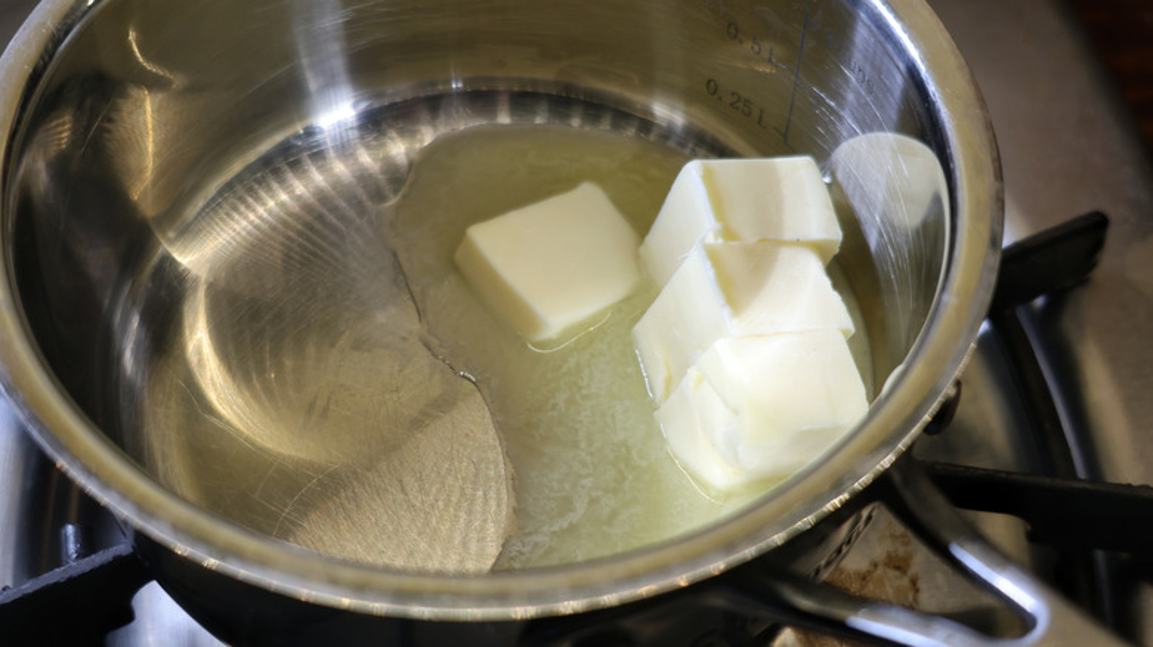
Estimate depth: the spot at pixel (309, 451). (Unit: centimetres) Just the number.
30.4

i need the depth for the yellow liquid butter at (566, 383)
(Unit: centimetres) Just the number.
31.0

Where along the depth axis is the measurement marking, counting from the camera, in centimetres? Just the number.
32.4

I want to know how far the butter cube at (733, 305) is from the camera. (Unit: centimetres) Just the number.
29.2

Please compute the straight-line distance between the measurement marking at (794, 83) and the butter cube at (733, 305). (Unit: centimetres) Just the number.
5.6

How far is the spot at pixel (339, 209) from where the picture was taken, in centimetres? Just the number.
34.2

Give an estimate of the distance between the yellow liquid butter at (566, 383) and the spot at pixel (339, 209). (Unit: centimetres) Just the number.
6.6

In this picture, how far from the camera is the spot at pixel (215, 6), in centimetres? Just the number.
31.9

